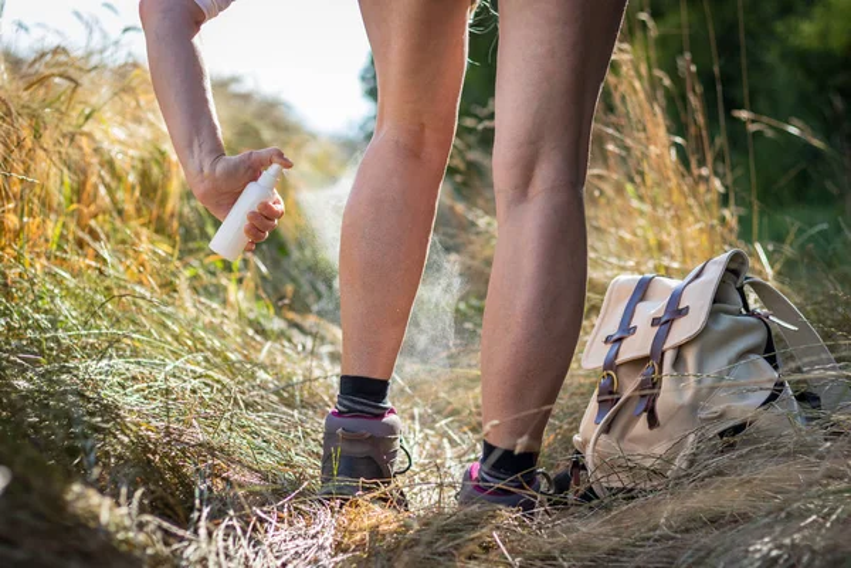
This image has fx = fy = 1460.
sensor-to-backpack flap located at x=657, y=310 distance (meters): 2.09
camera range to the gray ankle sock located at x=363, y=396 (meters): 2.02
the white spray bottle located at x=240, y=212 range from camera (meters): 1.96
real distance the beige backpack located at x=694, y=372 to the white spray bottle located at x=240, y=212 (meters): 0.65
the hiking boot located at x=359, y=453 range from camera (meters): 1.99
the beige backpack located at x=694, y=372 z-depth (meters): 1.98
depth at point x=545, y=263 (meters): 1.88
